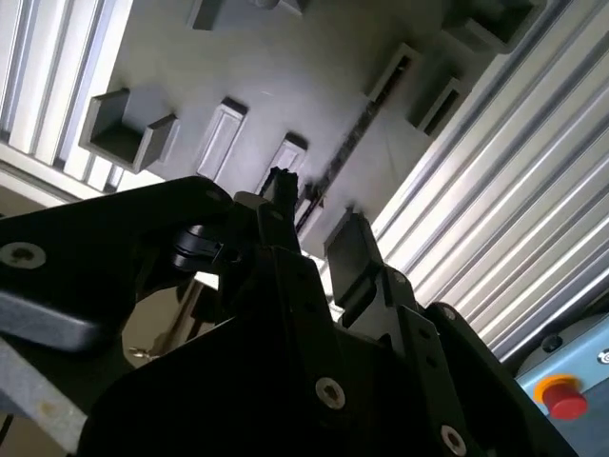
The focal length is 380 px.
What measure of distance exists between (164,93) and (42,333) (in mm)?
219

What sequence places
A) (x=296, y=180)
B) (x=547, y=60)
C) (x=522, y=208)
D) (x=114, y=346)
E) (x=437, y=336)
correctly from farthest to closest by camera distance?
(x=522, y=208) > (x=547, y=60) > (x=296, y=180) > (x=437, y=336) > (x=114, y=346)

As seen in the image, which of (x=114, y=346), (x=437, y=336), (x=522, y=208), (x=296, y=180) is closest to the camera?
(x=114, y=346)

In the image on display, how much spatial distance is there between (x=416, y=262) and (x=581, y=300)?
5.95 inches

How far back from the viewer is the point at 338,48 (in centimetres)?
23.1

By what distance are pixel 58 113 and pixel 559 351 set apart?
0.422 metres

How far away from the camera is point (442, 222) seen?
291mm

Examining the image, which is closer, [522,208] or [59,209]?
[59,209]

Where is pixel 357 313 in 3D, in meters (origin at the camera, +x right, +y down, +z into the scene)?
(0.017, 0.028, 0.121)

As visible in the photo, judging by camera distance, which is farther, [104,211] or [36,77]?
[36,77]

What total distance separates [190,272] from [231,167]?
0.178m

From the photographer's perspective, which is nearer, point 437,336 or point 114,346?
point 114,346

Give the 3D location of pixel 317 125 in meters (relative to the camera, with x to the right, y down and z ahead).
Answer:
(0.009, -0.069, 0.253)

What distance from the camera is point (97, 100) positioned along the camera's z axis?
0.706 feet

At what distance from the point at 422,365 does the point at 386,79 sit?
0.183 metres

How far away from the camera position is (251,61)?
23.6 cm

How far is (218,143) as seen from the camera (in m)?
0.255

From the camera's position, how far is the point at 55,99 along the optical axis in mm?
257

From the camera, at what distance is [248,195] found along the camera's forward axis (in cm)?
12.5

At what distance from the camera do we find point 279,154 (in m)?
0.255

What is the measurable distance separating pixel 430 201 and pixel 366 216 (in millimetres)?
50

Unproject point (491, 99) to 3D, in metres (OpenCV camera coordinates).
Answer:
(0.125, -0.085, 0.248)

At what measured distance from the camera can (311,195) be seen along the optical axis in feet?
0.870
